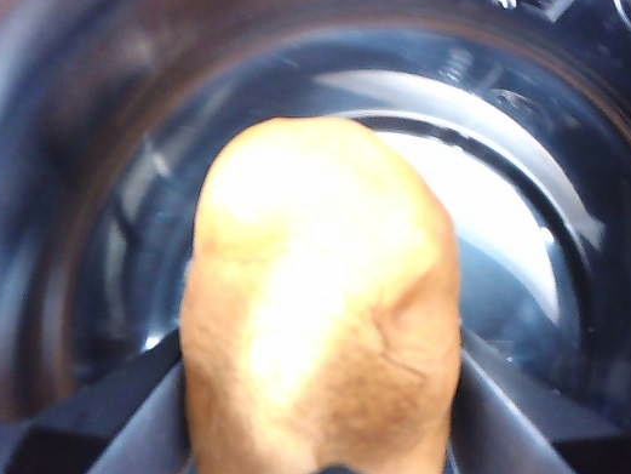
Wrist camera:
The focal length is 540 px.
Depth estimate for the point at (331, 112), please. Roughly is fine.
Answer: 7 inches
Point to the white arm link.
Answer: The camera can't see the white arm link from here.
Pick the farther one: the potato @ (320, 333) or the point at (217, 81).
Answer: The point at (217, 81)
